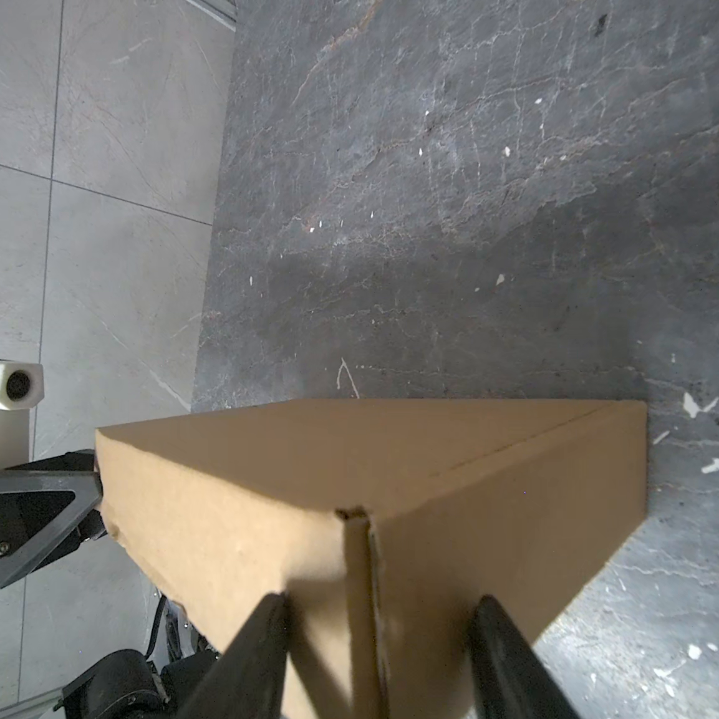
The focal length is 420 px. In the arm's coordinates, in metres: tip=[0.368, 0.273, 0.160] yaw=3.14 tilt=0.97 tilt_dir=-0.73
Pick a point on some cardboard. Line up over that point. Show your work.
Cardboard: at (384, 507)
Spot straight below the gripper: (376, 614)
Offset right in the picture ≈ 0.015 m
Offset up in the picture ≈ 0.025 m
Picture right, in the arm's axes = (cos(yaw), sin(yaw)) = (cos(3.14), sin(3.14)) = (-1.000, 0.002)
Picture up, in the arm's axes = (-sin(yaw), cos(yaw)) = (-0.002, -1.000)
Move = offset right * picture right + offset up * picture up = 0.015 * (-1.000, 0.002) + 0.025 * (-0.002, -1.000) = (-0.015, -0.025) m
New position = tip + move = (0.368, 0.273) + (-0.015, -0.025) = (0.353, 0.248) m
Length of the move = sqrt((-0.015)^2 + (-0.025)^2) = 0.029 m
Lined up before the move (within 0.02 m)? 0.029 >= 0.02, so no
